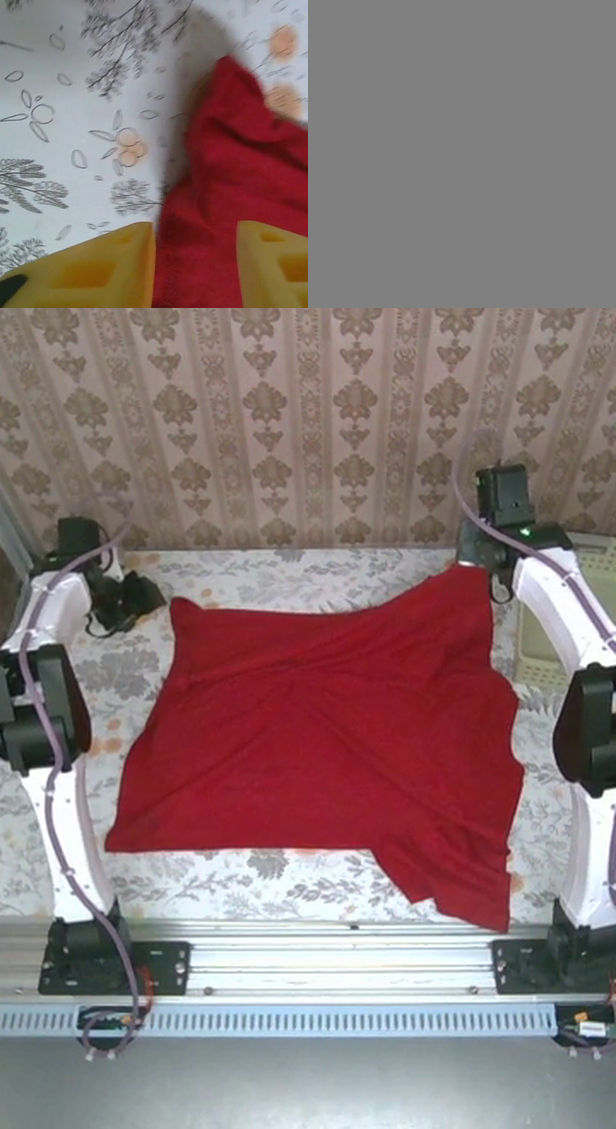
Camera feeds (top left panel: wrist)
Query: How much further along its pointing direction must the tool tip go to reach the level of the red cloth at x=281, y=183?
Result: around 3.0 inches
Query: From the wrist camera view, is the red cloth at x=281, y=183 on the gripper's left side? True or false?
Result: false
